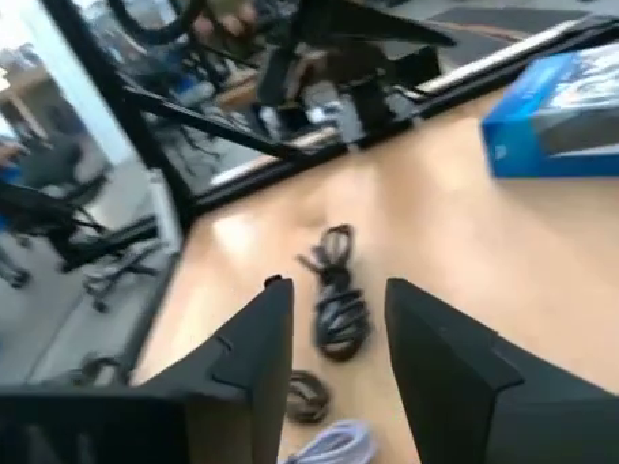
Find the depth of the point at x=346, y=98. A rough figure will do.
The z-distance from the camera to the point at x=346, y=98 is 71 centimetres.
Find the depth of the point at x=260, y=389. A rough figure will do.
The z-distance from the camera to the point at x=260, y=389 is 7 centimetres.
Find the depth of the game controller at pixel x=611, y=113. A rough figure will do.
The z-distance from the camera to the game controller at pixel x=611, y=113 is 38 centimetres.
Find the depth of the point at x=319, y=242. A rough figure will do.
The z-distance from the camera to the point at x=319, y=242 is 51 centimetres.
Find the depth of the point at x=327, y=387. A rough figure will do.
The z-distance from the camera to the point at x=327, y=387 is 32 centimetres.
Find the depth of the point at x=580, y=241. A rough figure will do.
The z-distance from the camera to the point at x=580, y=241 is 34 centimetres.
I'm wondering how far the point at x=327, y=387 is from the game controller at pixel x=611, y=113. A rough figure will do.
Taking depth into account, the game controller at pixel x=611, y=113 and the point at x=327, y=387 are 33 centimetres apart.
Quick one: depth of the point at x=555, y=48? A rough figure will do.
The point at x=555, y=48 is at a depth of 69 centimetres.
